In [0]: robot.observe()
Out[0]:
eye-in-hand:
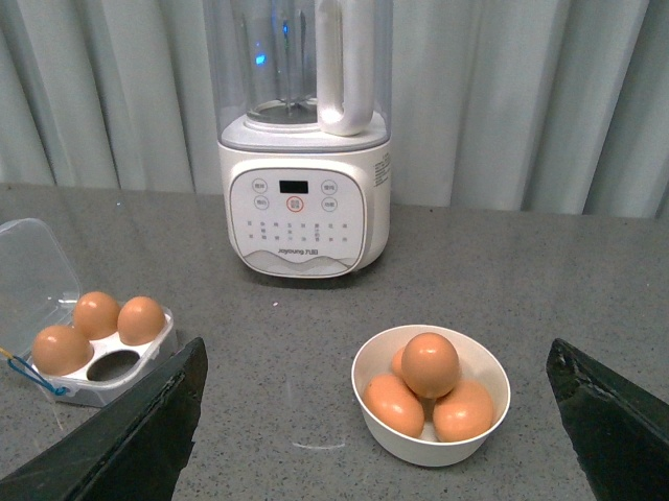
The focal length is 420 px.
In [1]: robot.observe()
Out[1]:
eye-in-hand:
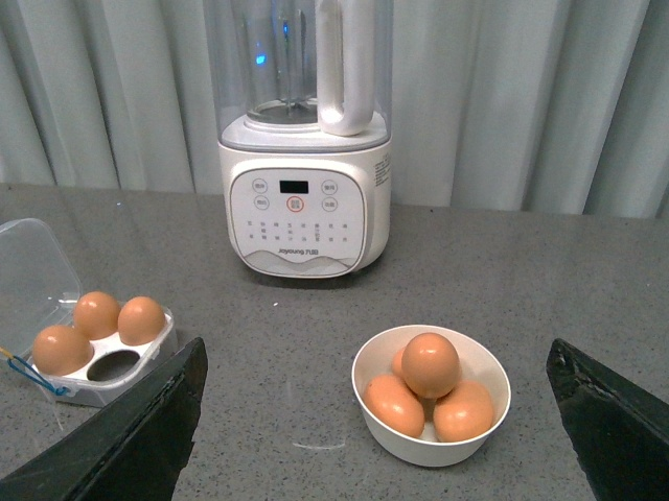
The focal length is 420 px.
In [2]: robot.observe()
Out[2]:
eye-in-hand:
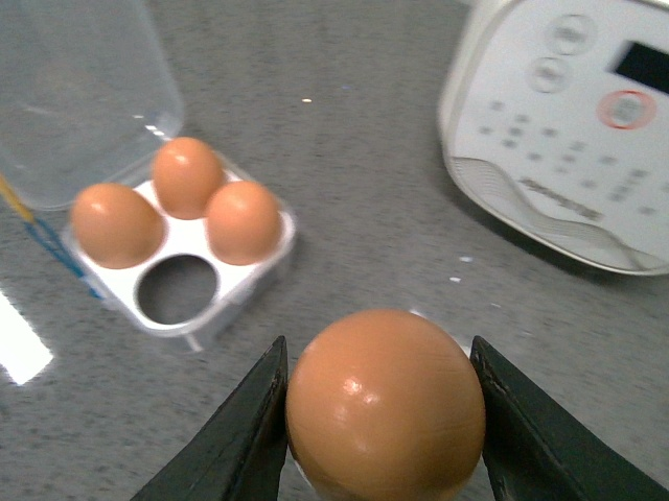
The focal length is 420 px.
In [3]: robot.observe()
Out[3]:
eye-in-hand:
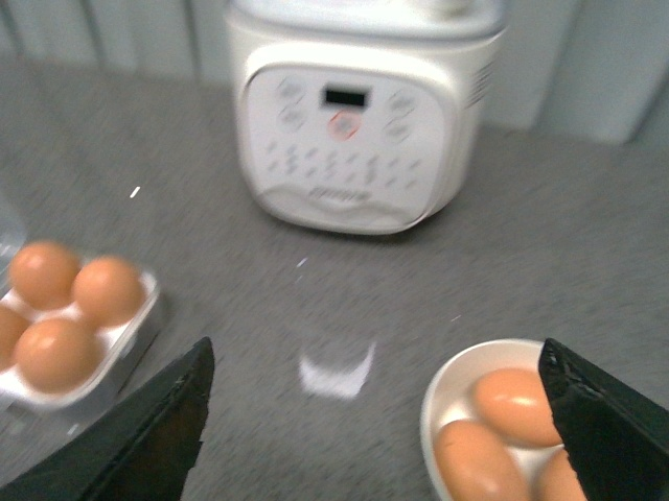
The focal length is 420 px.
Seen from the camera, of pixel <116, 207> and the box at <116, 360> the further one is pixel <116, 207>.
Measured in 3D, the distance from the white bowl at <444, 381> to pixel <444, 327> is 0.083 metres.
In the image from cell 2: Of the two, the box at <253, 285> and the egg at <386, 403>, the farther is the box.
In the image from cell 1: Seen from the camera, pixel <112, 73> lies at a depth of 0.694 metres.
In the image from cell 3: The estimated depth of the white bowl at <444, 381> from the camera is 0.230 metres.
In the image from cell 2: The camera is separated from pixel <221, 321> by 0.224 metres.
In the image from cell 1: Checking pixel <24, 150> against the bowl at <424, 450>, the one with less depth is the bowl at <424, 450>.
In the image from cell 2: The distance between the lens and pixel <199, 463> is 0.063 metres.
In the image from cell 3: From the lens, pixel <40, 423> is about 0.252 metres away.
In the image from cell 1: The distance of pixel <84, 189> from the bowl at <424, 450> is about 0.817 metres.
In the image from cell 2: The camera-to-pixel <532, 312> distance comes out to 0.253 metres.
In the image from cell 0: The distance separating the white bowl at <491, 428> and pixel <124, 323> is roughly 0.324 metres.
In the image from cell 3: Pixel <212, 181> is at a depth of 0.440 metres.
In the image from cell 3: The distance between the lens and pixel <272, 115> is 0.287 metres.
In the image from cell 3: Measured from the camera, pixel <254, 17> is 0.273 metres away.
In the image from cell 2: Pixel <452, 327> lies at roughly 0.246 metres from the camera.
